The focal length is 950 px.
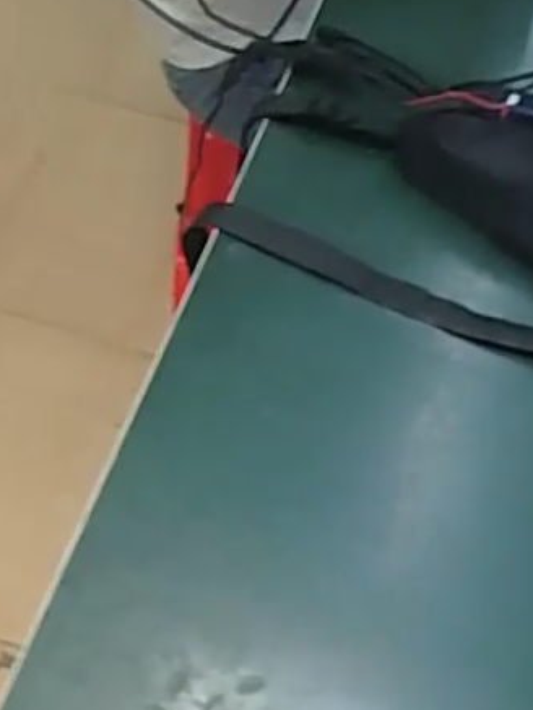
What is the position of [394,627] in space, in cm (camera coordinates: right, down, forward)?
(7.5, 16.1, 54.3)

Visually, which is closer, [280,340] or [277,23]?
[280,340]

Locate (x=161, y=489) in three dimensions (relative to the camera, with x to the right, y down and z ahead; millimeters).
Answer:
(-67, 87, 606)

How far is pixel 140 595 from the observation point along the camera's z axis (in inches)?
22.38

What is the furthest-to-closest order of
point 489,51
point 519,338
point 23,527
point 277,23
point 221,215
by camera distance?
point 23,527 → point 277,23 → point 489,51 → point 221,215 → point 519,338

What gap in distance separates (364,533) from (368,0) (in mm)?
532

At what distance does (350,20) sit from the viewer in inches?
35.35

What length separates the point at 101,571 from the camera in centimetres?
57.4

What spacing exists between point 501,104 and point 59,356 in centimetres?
103.1

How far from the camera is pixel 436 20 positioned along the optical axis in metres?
0.91

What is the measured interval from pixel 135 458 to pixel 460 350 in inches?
9.26

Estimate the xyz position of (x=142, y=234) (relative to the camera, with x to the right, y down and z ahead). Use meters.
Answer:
(-0.205, -0.196, 1.627)

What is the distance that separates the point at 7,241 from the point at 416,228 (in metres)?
1.10

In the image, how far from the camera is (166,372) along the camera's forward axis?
2.135 ft

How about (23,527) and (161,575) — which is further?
(23,527)

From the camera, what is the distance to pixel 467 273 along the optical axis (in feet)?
2.25

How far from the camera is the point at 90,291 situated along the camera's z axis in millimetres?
1585

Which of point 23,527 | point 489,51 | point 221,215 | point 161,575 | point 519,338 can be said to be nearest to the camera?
point 161,575

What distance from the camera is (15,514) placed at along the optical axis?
1.46m

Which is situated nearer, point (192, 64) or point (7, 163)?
point (192, 64)

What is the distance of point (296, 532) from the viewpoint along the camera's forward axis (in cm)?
58.9

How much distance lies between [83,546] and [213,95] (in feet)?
2.08

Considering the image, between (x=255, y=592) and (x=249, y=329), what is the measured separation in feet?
0.62
